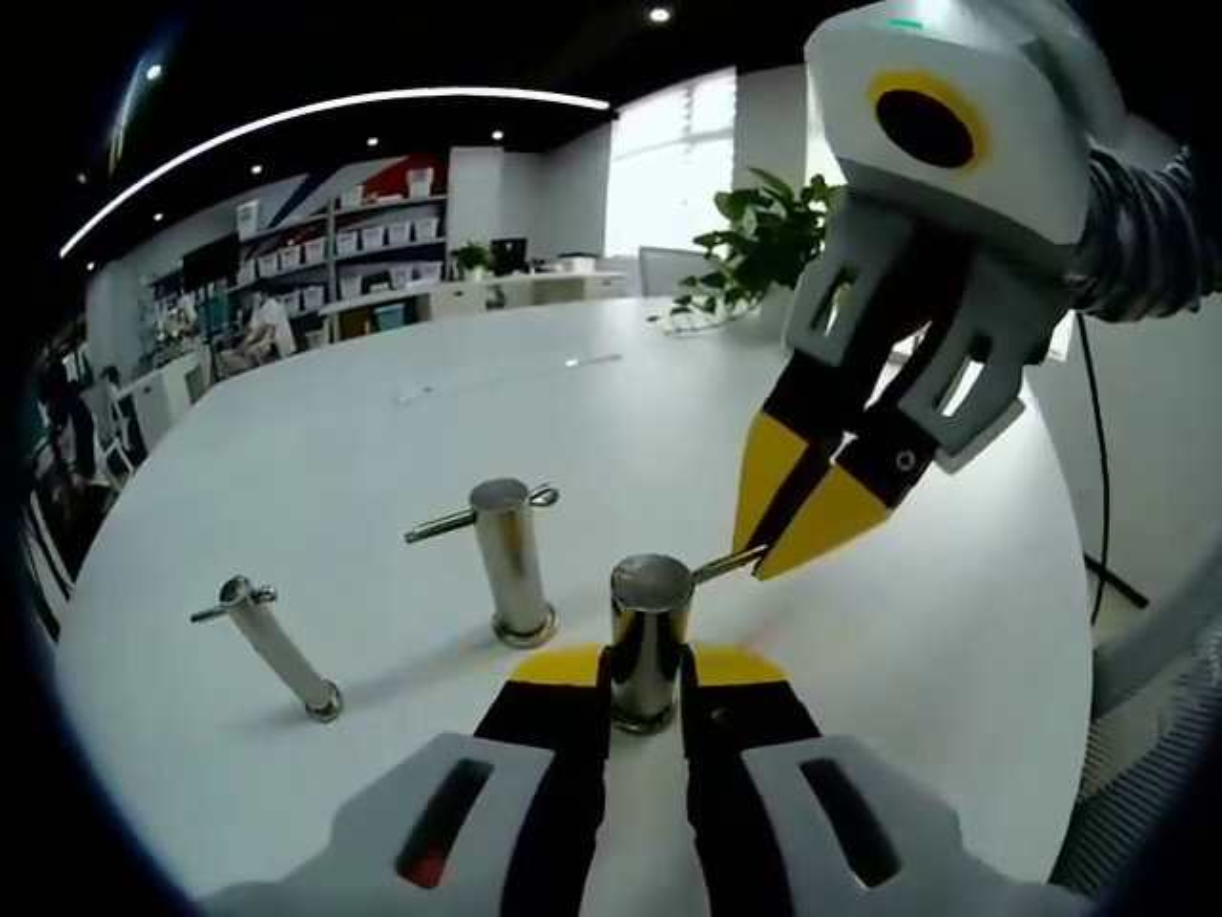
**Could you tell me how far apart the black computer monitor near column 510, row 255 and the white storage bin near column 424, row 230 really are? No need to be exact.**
178 cm.

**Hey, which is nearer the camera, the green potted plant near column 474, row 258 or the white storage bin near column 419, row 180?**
The green potted plant.

